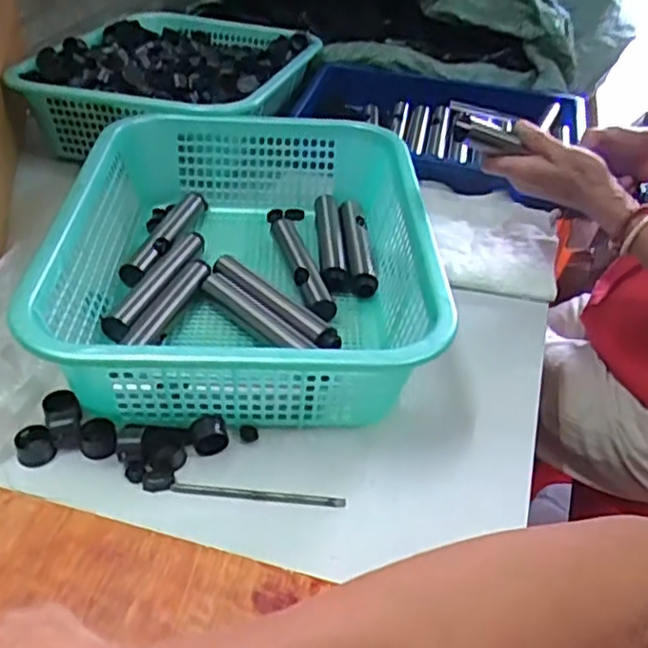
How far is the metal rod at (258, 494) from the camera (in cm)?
45.7
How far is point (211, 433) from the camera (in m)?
0.470
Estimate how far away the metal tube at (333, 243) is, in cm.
66.2
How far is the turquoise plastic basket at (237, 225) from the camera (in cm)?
58.2
